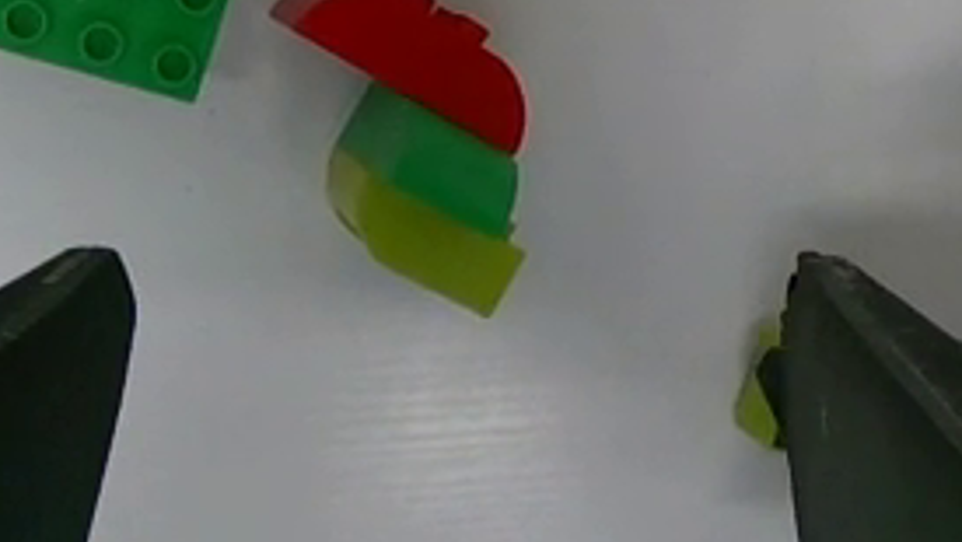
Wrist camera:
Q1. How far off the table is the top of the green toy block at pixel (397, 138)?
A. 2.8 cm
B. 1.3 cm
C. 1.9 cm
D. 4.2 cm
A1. D

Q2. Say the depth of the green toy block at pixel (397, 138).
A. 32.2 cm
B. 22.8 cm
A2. A

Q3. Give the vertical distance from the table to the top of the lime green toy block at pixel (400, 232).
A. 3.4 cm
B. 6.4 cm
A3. A

